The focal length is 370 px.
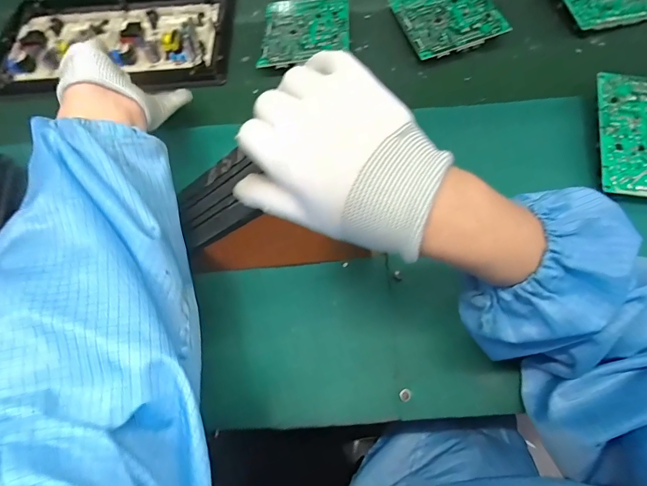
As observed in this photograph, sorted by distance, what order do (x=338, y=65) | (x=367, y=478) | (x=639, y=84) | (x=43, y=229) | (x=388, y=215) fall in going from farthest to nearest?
(x=367, y=478), (x=639, y=84), (x=43, y=229), (x=338, y=65), (x=388, y=215)

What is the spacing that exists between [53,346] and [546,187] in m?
0.468

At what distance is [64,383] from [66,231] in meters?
0.092

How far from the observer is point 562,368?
0.267 meters

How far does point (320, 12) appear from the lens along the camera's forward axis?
0.516m

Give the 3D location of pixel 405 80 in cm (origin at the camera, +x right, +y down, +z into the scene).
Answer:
(10.9, -21.3, 47.7)

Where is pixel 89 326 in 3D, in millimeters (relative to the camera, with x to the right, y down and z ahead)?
(-131, 48, 229)

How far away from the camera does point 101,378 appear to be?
22.5 centimetres

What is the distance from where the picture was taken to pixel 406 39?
19.24 inches

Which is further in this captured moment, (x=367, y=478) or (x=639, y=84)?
(x=367, y=478)

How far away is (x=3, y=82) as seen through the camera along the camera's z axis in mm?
539

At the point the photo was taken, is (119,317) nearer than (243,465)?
Yes

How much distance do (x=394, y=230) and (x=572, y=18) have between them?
1.565ft

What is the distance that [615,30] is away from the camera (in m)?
0.458

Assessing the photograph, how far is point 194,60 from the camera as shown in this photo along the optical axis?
524 mm

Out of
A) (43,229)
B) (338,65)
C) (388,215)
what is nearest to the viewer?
(388,215)

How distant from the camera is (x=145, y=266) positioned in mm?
268

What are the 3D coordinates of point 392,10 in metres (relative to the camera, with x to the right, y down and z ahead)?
(0.100, -0.324, 0.511)

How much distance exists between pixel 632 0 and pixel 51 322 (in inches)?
27.83

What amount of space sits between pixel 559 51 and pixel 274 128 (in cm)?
45.1

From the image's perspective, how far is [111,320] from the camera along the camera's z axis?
0.766 ft

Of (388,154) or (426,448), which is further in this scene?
(426,448)

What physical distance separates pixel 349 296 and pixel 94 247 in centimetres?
21.2
